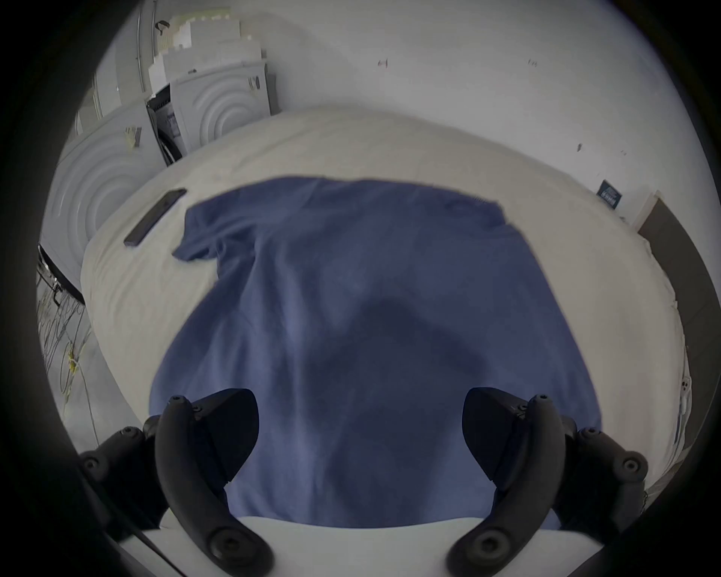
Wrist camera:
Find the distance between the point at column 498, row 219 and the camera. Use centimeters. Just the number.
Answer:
25.2
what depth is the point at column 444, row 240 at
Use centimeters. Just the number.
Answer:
22.9
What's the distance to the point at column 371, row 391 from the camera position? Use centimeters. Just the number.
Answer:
14.0
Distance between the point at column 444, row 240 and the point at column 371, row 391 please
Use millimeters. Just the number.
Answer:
180
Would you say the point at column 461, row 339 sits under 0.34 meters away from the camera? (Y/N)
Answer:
Y
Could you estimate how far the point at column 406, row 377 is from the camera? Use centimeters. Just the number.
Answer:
14.7
